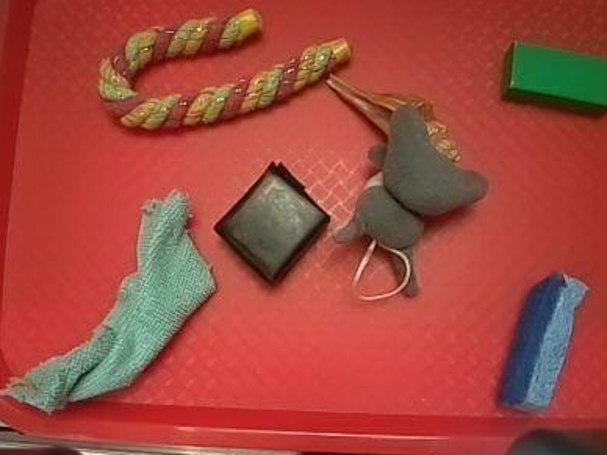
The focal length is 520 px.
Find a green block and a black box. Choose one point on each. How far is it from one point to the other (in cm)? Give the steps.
Green block: at (563, 78), depth ≈ 28.0 cm
Black box: at (271, 224), depth ≈ 26.2 cm
Difference in the image plane ≈ 18.5 cm
Depth difference = 28.0 - 26.2 = 1.8 cm
Total distance = sqrt(difference in the image plane^2 + depth difference^2) = sqrt(18.5^2 + 1.8^2) = 18.6 cm
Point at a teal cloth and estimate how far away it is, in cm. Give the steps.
Pixel: (124, 308)
Edges: (55, 410), (189, 235)
Apparent span = sqrt((189 - 55)^2 + (410 - 235)^2) = 220 px
True span ≈ 11.6 cm
Depth = focal length * true span / apparent span = 520 * 11.6 / 220 = 27.4 cm
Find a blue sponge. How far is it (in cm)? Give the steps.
Pixel: (543, 341)
Edges: (519, 411), (562, 273)
Apparent span = sqrt((562 - 519)^2 + (411 - 273)^2) = 145 px
True span ≈ 7.3 cm
Depth = focal length * true span / apparent span = 520 * 7.3 / 145 = 26.2 cm
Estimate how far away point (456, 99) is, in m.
0.292
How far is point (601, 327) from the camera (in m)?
0.278
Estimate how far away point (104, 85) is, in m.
0.285
